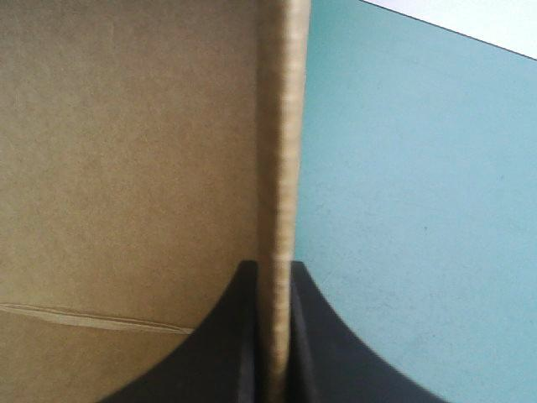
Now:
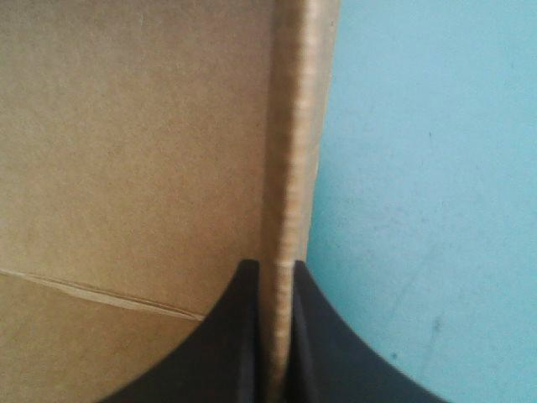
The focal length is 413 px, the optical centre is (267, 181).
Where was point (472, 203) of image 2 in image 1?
[451, 301]
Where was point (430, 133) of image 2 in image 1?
[420, 233]
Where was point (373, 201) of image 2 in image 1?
[364, 285]
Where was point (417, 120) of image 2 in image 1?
[409, 219]
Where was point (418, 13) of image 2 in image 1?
[418, 130]
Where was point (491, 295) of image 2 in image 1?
[460, 390]
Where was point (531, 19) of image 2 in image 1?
[513, 151]
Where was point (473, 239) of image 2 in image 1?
[449, 335]
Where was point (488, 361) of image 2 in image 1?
out of view
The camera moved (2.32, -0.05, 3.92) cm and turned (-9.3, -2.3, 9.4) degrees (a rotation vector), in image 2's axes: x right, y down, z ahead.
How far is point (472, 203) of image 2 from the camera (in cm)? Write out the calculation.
Match in image 1: (451, 301)
Lens distortion: small
With the camera's turn undone = (451, 301) rotated by (9.3, 2.3, -9.4) degrees = (478, 201)
Parallax in x = 478 - 472 = 6 px, too small to triangulate
Estimated depth ≈ 31.1 cm
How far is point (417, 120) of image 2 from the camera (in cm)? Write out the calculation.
Match in image 1: (409, 219)
Lens distortion: small
With the camera's turn undone = (409, 219) rotated by (9.3, 2.3, -9.4) degrees = (427, 127)
Parallax in x = 427 - 417 = 10 px
Pixels from centre = 427 - 267 = 160 px
Depth = (focal length × move right - pixels from centre × move ahead) / parallax = (413 × 2.32 - 160 × 3.92) / 10 = (958.16 - 627.2) / 10 = 330.96 / 10 = 33.1 cm
